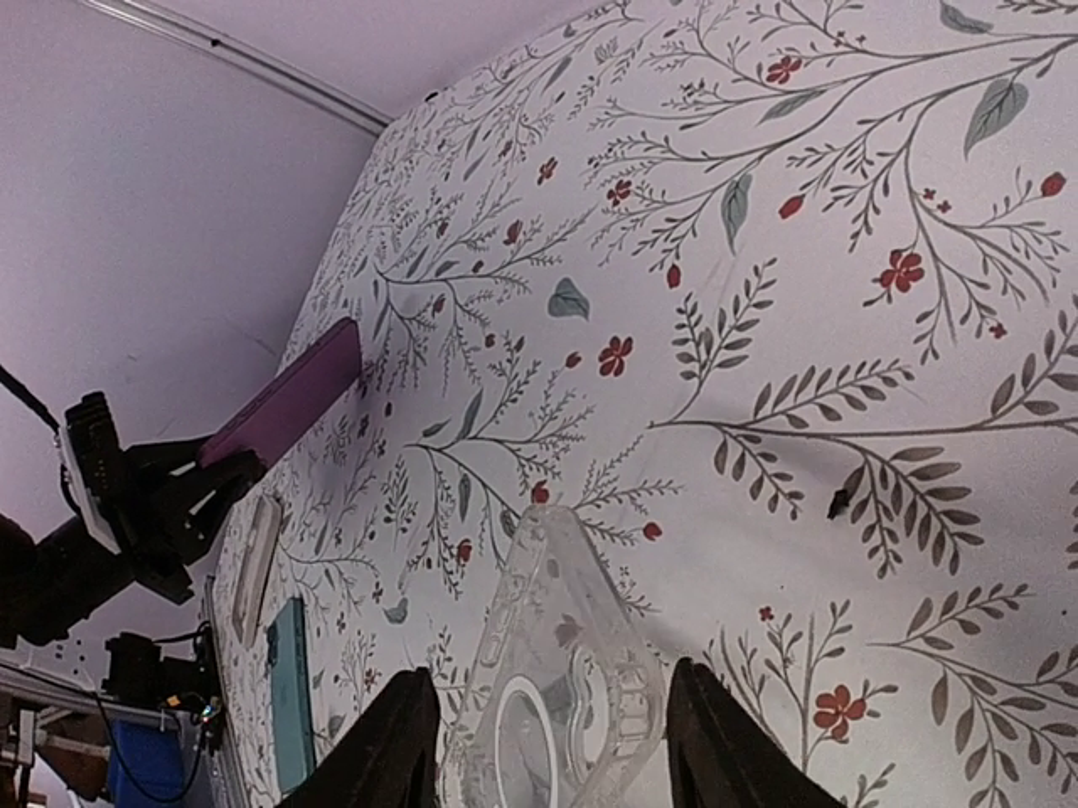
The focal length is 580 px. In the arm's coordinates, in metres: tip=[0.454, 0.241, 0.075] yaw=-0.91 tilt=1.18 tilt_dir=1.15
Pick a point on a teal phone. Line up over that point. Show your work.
Teal phone: pixel (287, 638)
Spot straight below the gripper: (742, 681)
Gap right in the picture ~ -0.364 m
Gap up in the picture ~ 0.036 m
Picture right, in the arm's axes = (cos(yaw), sin(yaw)) = (cos(-0.91), sin(-0.91)) = (0.614, -0.790)
Picture up, in the arm's axes = (-sin(yaw), cos(yaw)) = (0.790, 0.614)
Move = gap right * picture right + gap up * picture up = -0.364 * (0.614, -0.790) + 0.036 * (0.790, 0.614) = (-0.195, 0.310) m
Goal = tip + move = (0.454, 0.241) + (-0.195, 0.310) = (0.259, 0.551) m
Length of the move = sqrt((-0.195)**2 + 0.310**2) = 0.366 m
Lined up to begin with (within 0.02 m)? 0.366 >= 0.02, so no
